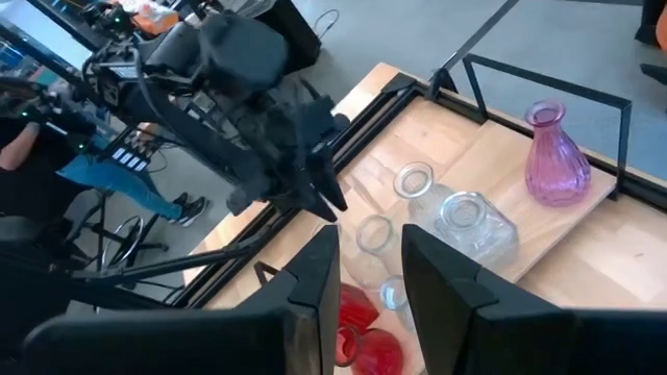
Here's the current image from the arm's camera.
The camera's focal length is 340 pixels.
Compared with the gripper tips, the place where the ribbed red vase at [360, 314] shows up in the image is lower.
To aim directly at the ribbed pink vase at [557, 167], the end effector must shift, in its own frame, down.
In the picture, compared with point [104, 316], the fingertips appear higher.
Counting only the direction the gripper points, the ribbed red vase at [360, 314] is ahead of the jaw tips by 26 centimetres.
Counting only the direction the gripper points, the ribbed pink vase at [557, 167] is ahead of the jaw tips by 27 centimetres.
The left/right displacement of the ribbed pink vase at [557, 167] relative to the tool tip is 24 centimetres to the right.
